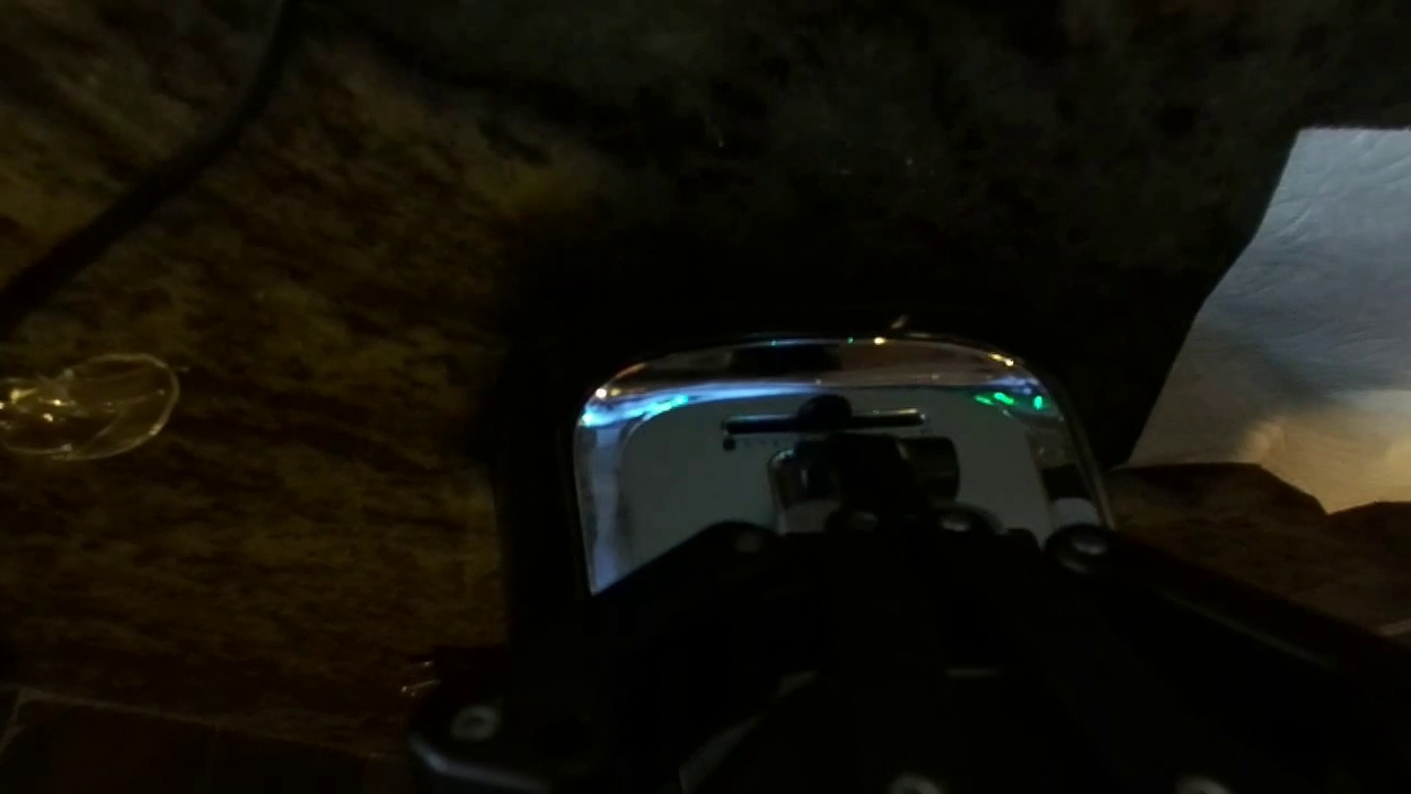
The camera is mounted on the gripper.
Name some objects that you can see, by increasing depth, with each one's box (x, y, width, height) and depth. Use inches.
black power cord: [0, 0, 300, 343]; 8.4 in
clear plastic spoon: [0, 354, 180, 107]; 9.6 in
white paper towel: [1130, 130, 281, 381]; 11.6 in

